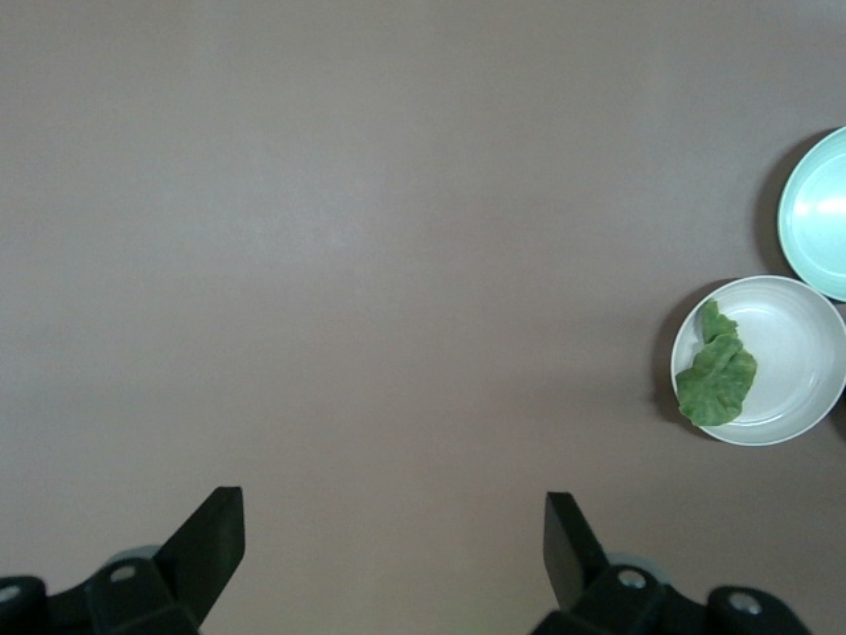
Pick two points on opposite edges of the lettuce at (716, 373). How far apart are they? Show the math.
Real size: about 12.6 cm
Endpoints: (697, 426), (735, 323)
Size in the image = sqrt((735 - 697)^2 + (426 - 323)^2) = 110 px
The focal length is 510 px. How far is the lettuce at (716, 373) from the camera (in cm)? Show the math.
Distance = focal length * real size / size in the image = 510 * 12.6 / 110 = 58.4 cm
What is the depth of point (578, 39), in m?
0.564
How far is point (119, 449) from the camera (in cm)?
65.9
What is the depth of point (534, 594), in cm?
65.2
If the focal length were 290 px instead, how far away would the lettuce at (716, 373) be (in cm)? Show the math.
Distance = focal length * real size / size in the image = 290 * 12.6 / 110 = 33.2 cm
